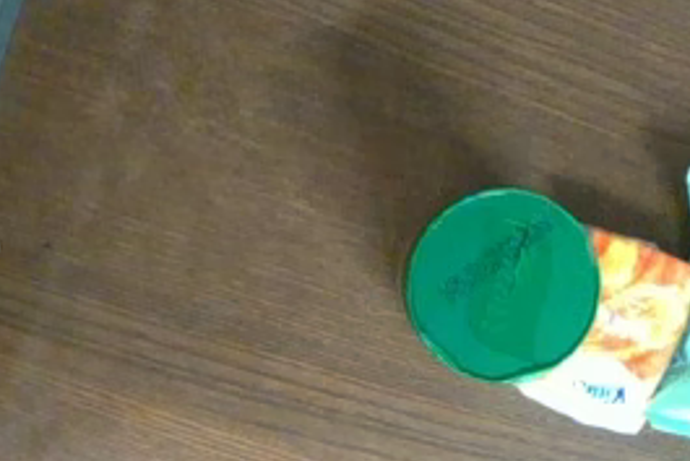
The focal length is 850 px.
> Looking through the camera, how would the green-lidded jar at (x=501, y=269) have to move, left/right, up/down and forward/back, to end up at the orange packet at (x=600, y=386)? Measure in cm. Count right and down and forward as positive.
[+4.6, +4.7, +5.5]
> Given a 16 cm finger opening, is the green-lidded jar too wide? (Y/N)
N
